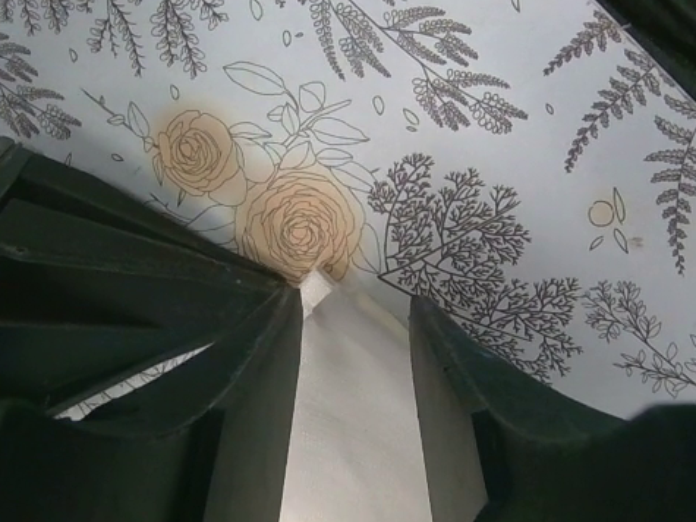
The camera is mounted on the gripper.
How far away from the viewer does the spot at pixel 453,182 sit? Round it.
=> 17cm.
How far away from the viewer does the spot at pixel 333,8 sit? Round it.
=> 17cm.
How far away from the viewer does the spot at pixel 600,28 sit? Round it.
=> 15cm.
How far away from the viewer does the spot at pixel 214,131 sit? Round it.
=> 18cm.
How far away from the viewer does the spot at pixel 358,349 sit? Round it.
=> 19cm.
How far away from the viewer does the spot at pixel 416,269 sit? Round it.
=> 18cm.
In the actual world, the spot at pixel 214,131 is how far from the spot at pixel 333,8? Round it.
=> 5cm.
